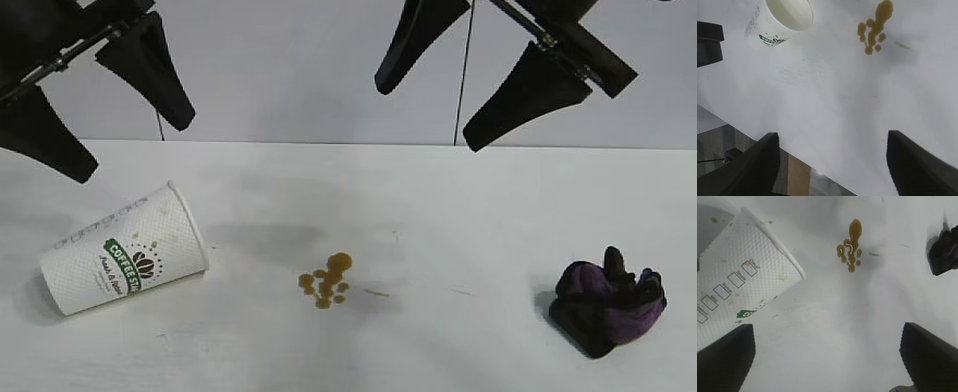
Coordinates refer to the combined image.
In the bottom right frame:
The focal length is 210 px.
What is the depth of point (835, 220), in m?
0.272
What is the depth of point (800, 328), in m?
0.281
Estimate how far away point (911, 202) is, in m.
0.325
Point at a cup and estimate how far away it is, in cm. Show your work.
Pixel: (742, 273)
Edges: (706, 249), (752, 313)
Size in pixels = √((752 - 706)² + (313 - 249)²) = 79 px
True size ≈ 6.5 cm
Distance from the camera = focal length · true size / size in pixels = 210 · 6.5 / 79 = 17.3 cm
